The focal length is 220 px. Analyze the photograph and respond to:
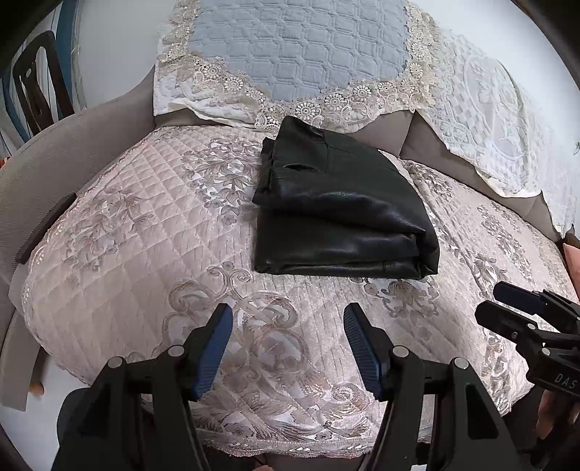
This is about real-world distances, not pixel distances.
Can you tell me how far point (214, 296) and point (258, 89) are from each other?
0.47 metres

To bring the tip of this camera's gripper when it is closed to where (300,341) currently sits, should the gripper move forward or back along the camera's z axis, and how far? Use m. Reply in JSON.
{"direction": "forward", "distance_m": 0.039}

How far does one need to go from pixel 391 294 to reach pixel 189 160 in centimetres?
35.6

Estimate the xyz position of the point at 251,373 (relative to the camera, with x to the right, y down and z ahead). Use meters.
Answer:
(-0.026, 0.093, 0.148)

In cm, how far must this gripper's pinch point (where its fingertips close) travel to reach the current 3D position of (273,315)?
5.6

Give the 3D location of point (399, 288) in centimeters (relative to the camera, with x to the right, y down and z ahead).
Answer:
(12.1, 4.3, 21.7)

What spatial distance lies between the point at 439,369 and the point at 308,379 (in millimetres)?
110

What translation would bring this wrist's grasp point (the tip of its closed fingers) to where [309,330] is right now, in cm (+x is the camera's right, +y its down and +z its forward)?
(1.9, 3.3, 4.5)

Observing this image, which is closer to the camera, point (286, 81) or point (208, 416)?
point (208, 416)

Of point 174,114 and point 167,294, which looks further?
point 174,114

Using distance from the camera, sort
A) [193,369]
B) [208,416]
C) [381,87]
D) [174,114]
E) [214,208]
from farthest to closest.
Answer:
[174,114]
[381,87]
[214,208]
[208,416]
[193,369]

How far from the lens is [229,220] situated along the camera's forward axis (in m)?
0.25

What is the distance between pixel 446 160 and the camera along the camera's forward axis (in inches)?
19.17

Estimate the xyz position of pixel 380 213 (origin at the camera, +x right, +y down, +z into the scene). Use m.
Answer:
(0.082, -0.031, 0.184)

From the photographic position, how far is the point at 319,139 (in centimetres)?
28.2

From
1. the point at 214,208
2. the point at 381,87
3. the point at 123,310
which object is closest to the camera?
the point at 123,310

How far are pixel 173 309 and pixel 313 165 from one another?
192 mm

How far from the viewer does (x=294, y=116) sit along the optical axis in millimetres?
436

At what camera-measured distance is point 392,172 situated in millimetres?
268

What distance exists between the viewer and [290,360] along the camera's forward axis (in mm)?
158

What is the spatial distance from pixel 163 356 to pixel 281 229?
156 mm

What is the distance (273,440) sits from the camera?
119 mm

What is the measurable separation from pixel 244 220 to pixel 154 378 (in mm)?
210

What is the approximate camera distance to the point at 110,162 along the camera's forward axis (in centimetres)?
34.6

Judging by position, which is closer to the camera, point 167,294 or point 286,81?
point 167,294

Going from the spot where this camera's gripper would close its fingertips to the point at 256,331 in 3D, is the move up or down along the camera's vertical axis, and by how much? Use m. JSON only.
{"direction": "down", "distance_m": 0.031}

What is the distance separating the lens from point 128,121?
36.6 cm
